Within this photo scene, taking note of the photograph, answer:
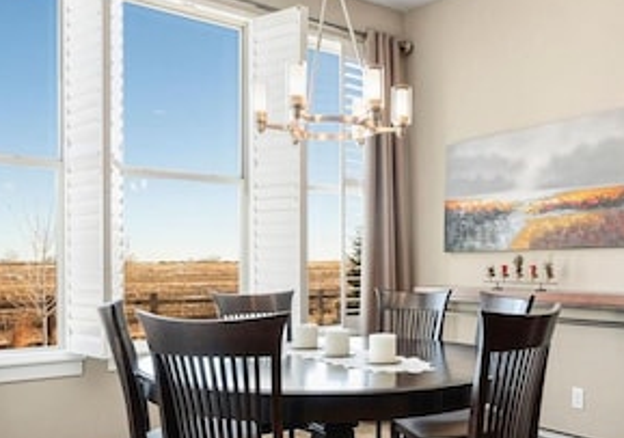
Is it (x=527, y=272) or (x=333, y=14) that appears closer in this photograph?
(x=527, y=272)

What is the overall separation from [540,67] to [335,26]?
59.4 inches

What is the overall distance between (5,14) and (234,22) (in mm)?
1276

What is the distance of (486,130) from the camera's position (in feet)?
14.5

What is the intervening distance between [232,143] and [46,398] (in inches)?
74.3

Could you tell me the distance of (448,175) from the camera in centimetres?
468

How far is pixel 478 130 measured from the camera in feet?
14.7

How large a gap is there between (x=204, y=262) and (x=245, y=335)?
2860 mm

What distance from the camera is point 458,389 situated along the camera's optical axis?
2014 mm

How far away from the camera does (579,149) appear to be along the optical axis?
375 centimetres

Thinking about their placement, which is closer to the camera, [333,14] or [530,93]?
[530,93]

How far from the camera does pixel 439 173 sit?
4.79 metres

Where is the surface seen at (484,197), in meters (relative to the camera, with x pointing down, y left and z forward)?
(-0.14, -1.14, 4.35)

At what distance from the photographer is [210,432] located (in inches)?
75.3

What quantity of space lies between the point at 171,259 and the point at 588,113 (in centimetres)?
277

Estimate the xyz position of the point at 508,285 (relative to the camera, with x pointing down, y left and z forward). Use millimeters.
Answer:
(417, -1228, 4051)

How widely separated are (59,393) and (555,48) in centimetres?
340

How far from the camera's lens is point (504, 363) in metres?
1.91

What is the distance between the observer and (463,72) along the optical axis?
4663mm

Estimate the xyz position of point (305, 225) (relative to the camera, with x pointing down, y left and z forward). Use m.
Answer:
(0.05, 0.02, 4.20)
